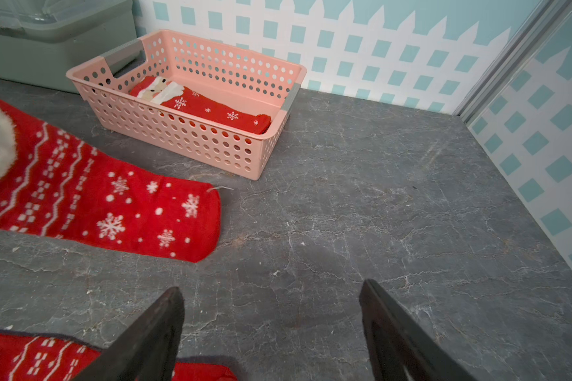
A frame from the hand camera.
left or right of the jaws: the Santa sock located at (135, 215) Left.
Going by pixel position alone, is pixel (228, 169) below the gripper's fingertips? No.
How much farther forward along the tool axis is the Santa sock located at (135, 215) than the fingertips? 0.143 meters.
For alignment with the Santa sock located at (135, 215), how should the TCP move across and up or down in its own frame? Left by 0.154 meters, then down by 0.059 meters.
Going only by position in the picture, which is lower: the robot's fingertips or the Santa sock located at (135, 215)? The robot's fingertips.
